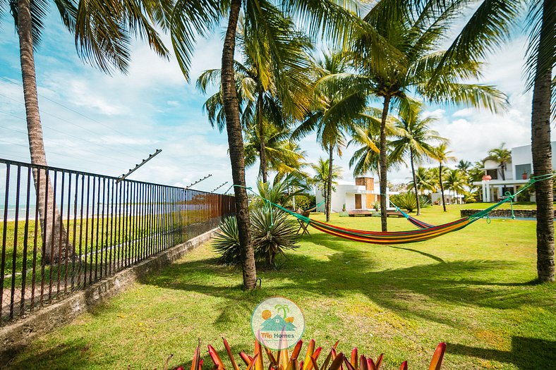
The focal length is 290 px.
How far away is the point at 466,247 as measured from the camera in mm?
7867

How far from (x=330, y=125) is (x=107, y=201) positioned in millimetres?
7469

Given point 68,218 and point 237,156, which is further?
point 237,156

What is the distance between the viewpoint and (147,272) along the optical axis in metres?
4.96

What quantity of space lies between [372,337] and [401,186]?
69.5 m

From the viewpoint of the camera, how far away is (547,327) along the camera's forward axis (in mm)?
2922

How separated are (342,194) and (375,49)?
28.3 m

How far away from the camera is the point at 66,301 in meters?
3.08

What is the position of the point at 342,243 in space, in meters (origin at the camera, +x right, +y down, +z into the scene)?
(2.03, 1.84, 8.98)

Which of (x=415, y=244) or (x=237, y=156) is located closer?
(x=237, y=156)

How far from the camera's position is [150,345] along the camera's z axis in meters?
2.65

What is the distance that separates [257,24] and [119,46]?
343 cm

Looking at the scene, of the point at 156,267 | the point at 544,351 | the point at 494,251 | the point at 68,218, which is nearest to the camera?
the point at 544,351

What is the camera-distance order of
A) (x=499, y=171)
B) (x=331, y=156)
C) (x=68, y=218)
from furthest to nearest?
(x=499, y=171) → (x=331, y=156) → (x=68, y=218)

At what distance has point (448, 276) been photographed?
499cm

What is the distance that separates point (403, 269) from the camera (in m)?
5.59

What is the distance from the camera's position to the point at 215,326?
304 centimetres

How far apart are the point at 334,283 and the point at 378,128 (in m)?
10.1

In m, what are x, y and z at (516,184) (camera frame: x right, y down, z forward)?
(24.69, -0.07, 29.50)

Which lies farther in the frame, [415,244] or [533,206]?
[533,206]

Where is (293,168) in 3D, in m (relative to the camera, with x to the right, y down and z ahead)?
(1.08, -1.20, 20.28)

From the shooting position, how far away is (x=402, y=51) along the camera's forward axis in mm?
8586

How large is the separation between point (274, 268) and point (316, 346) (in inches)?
116
